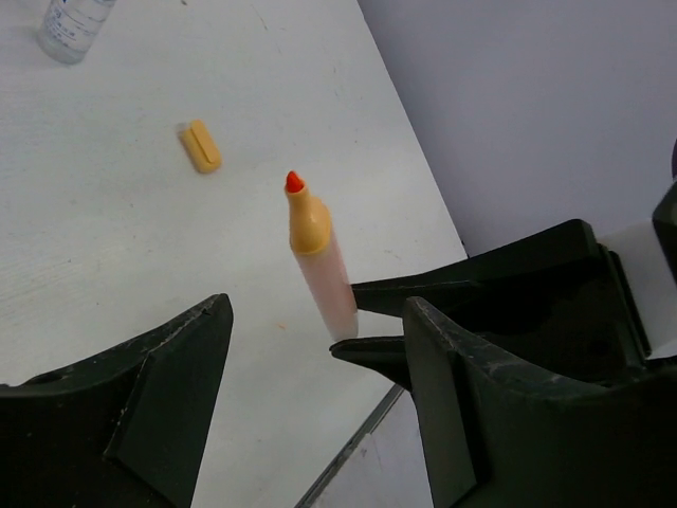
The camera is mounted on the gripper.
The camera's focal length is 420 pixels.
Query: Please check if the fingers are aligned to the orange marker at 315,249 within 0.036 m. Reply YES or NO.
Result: YES
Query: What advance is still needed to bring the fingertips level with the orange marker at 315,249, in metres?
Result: 0.011
